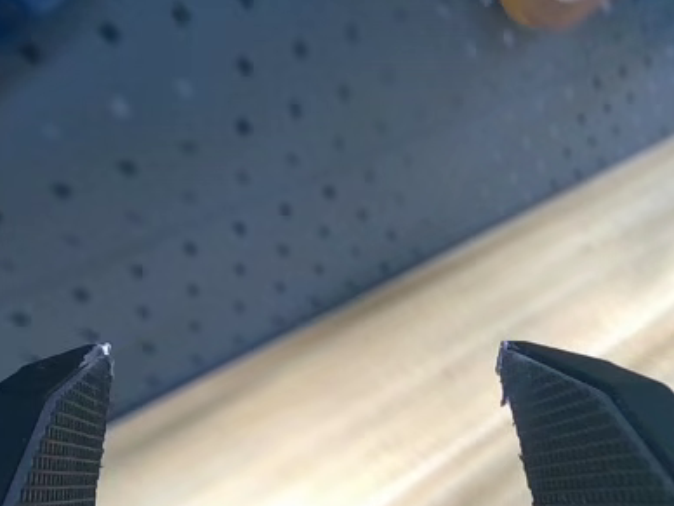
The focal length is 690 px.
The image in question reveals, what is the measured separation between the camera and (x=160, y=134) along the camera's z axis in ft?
0.80

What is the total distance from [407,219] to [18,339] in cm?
22.5

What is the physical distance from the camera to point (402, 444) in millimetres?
322

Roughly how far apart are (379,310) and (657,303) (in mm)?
161

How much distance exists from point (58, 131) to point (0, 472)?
0.17m

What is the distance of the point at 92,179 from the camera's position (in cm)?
23.5

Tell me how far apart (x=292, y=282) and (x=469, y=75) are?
13.5 cm

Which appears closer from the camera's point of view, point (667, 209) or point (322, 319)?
point (322, 319)

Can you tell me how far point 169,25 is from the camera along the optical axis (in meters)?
0.22

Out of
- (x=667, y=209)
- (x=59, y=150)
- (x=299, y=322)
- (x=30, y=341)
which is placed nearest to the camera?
(x=59, y=150)

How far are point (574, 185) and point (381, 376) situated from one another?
225 mm

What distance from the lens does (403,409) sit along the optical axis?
0.34m

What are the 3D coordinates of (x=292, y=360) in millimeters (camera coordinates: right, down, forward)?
(-23, 55, 348)

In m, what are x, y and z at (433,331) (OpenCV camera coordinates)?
(0.051, 0.042, 0.375)

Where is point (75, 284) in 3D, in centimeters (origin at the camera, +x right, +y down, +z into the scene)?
(-10.4, 1.2, 26.4)

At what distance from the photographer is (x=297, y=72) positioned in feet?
0.88

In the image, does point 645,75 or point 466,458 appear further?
point 645,75

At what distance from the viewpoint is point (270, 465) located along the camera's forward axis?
0.31 meters

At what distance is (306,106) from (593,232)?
0.24 m

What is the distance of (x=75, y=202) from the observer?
0.24 meters

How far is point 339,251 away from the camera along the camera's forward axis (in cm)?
37.5

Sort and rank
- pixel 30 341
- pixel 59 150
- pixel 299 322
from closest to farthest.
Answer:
1. pixel 59 150
2. pixel 30 341
3. pixel 299 322
